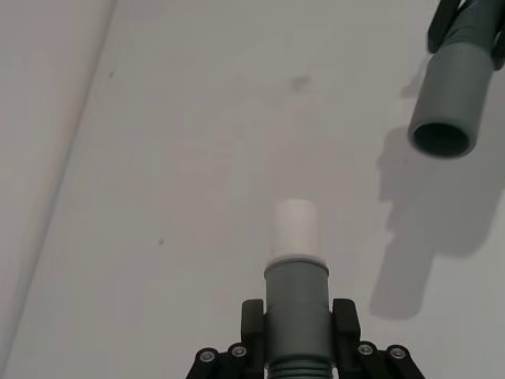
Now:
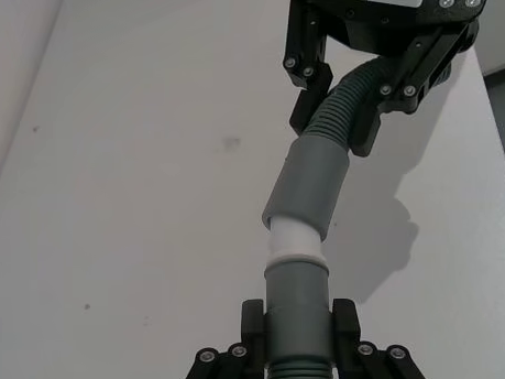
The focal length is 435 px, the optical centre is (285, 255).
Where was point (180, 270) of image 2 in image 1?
[257, 207]
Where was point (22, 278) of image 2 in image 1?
[112, 212]
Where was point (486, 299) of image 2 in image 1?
out of view
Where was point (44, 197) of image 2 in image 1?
[130, 138]
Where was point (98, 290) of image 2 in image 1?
[180, 224]
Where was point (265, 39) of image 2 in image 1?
out of view
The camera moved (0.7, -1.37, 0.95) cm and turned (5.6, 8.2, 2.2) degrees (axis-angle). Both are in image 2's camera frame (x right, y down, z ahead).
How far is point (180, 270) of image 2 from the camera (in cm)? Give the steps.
In image 1: (257, 207)
Lens distortion: small
Corrected for the turn = (257, 207) rotated by (-5.6, -8.2, -2.2) degrees = (193, 252)
Parallax in y = 252 - 270 = -18 px
Pixels from centre = 252 - 255 = -3 px
Depth = (focal length × move down - pixels from centre × move ahead) / parallax = (435 × (-1.37) - (-3) × 0.95) / (-18) = (-595.95 - (-2.85)) / (-18) = -593.1 / (-18) = 33.0 cm
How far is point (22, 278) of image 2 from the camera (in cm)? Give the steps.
In image 1: (112, 212)
Lens distortion: small
Corrected for the turn = (112, 212) rotated by (-5.6, -8.2, -2.2) degrees = (35, 262)
Parallax in y = 262 - 278 = -16 px
Pixels from centre = 262 - 255 = 7 px
Depth = (focal length × move down - pixels from centre × move ahead) / parallax = (435 × (-1.37) - 7 × 0.95) / (-16) = (-595.95 - 6.65) / (-16) = -602.6 / (-16) = 37.7 cm
